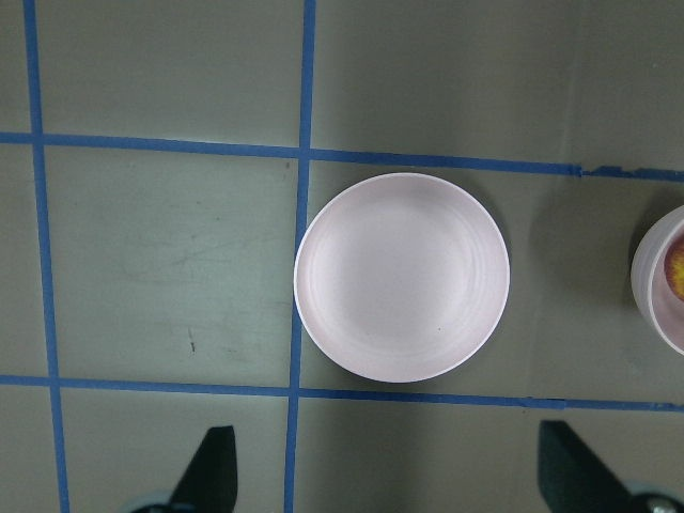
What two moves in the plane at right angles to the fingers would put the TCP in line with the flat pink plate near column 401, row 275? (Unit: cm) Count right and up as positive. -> (4.2, 0.8)
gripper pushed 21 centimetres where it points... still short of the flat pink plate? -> Yes.
